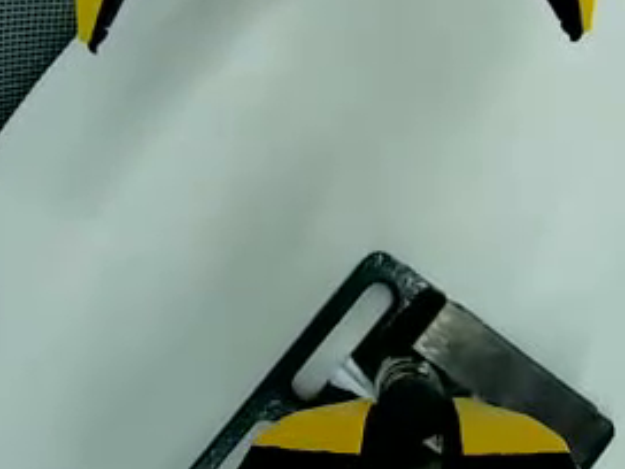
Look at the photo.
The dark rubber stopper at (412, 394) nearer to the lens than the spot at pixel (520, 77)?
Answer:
yes
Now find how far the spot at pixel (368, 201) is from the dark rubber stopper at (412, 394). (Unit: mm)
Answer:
They're about 93 millimeters apart.
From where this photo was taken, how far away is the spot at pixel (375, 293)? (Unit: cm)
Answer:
About 19.3 centimeters.
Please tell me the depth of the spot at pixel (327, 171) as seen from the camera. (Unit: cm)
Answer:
The spot at pixel (327, 171) sits about 20.1 centimeters away.
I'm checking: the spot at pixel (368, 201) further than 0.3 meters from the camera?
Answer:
no
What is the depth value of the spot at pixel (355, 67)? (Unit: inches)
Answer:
That's 8.1 inches.
